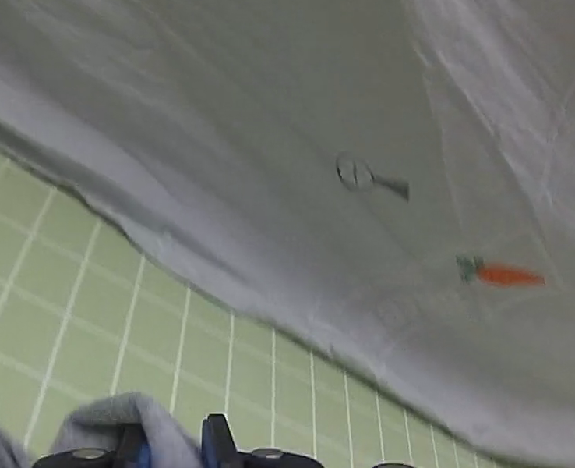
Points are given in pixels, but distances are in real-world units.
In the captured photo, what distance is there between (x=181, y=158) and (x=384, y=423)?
265 mm

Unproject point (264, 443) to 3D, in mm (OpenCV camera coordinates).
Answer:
(-12, 132, 356)

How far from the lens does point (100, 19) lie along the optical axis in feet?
1.10

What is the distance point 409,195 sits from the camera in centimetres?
38.9

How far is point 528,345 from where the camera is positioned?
0.48 meters

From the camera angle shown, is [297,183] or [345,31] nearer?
[345,31]

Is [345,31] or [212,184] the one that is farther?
[212,184]

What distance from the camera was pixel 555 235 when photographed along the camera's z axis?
0.39 meters

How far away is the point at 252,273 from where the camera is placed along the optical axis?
44.5 cm

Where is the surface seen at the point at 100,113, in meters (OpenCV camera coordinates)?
(-0.124, -0.084, 0.378)

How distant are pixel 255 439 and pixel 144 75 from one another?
0.798ft

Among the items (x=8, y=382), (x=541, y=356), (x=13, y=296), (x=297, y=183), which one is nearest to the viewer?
(x=8, y=382)

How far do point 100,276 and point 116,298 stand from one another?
0.058 ft

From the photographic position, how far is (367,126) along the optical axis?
0.36m

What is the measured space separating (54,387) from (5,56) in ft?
0.73

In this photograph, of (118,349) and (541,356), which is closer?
(118,349)

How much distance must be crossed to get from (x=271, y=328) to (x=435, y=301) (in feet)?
0.44

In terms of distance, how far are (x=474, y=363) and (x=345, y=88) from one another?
0.29 meters

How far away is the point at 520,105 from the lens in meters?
0.33

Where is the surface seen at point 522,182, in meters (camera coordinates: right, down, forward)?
(0.156, -0.036, 0.365)

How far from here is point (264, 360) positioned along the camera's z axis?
0.41 meters

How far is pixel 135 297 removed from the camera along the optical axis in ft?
1.19

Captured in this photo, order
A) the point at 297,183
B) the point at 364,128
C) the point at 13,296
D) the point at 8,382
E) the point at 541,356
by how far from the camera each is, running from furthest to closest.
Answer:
the point at 541,356 > the point at 297,183 > the point at 364,128 > the point at 13,296 > the point at 8,382
